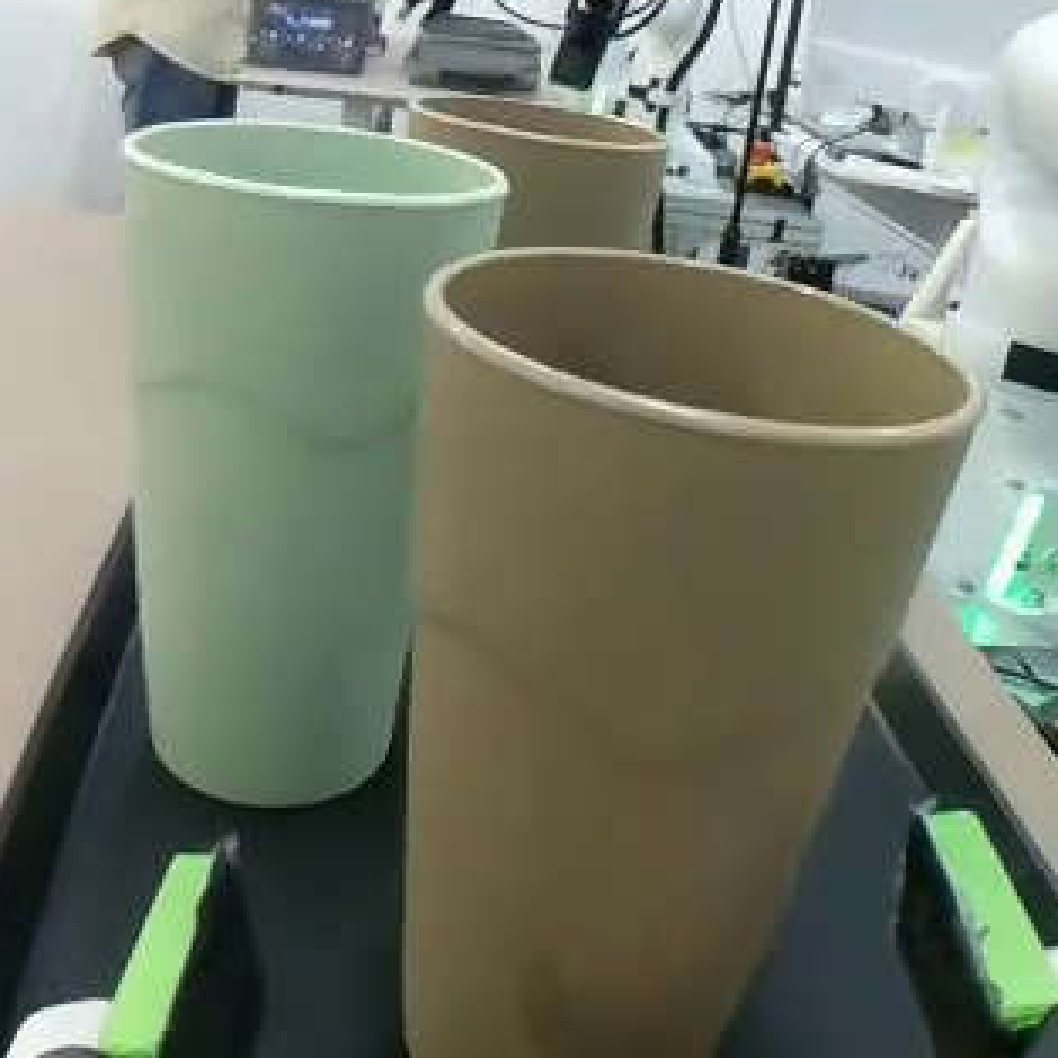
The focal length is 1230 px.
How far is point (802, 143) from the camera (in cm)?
236.9
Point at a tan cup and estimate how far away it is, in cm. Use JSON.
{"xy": [691, 468], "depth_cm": 14.8}
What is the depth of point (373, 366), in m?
0.24
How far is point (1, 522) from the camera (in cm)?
39.7
